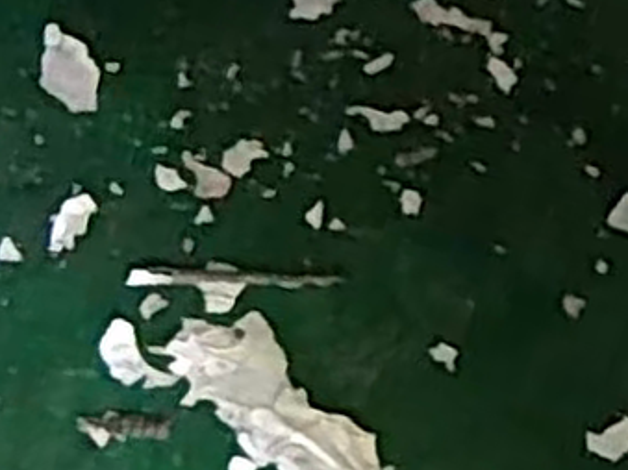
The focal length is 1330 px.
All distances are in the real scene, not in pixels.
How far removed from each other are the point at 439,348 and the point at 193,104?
0.177m

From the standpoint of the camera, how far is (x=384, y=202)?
2.132 ft

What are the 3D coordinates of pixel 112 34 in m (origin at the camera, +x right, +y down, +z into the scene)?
(-0.106, -0.106, 0.693)

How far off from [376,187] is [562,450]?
6.08 inches

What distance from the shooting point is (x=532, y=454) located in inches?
23.03

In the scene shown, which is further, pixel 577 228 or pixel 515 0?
pixel 515 0

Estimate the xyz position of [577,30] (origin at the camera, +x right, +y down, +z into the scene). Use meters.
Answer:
(0.140, -0.109, 0.732)

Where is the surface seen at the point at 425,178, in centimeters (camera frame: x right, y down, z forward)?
(5.4, -2.8, 66.1)

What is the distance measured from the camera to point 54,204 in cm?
62.6

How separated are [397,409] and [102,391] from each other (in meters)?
0.129

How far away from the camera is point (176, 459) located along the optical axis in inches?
22.08

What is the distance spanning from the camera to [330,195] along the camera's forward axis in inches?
25.57

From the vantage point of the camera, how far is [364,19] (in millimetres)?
717

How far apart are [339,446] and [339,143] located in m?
0.166

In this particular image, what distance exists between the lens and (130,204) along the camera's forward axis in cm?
63.2

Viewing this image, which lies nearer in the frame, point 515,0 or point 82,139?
point 82,139

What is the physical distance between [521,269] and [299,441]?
143 mm

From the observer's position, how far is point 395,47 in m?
0.708

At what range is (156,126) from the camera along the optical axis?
65.8 centimetres

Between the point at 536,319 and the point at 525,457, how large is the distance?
0.071m
